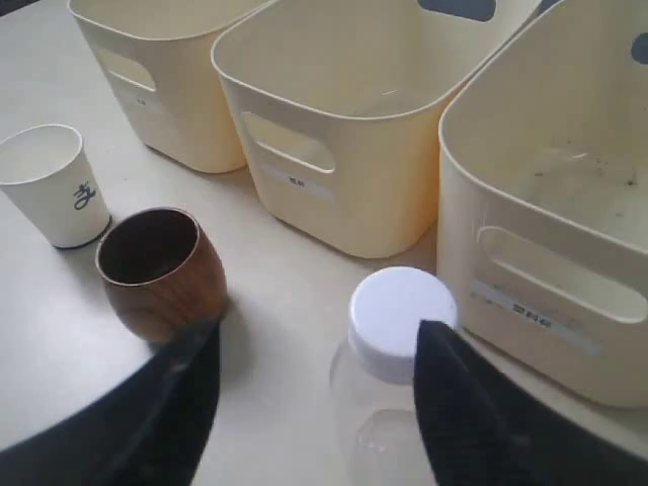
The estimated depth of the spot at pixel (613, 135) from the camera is 427 mm.
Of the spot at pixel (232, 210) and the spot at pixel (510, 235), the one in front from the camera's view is the spot at pixel (510, 235).
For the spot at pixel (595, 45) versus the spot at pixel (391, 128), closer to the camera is the spot at pixel (391, 128).
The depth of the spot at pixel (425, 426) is 110 mm.
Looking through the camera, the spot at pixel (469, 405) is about 86 mm away.
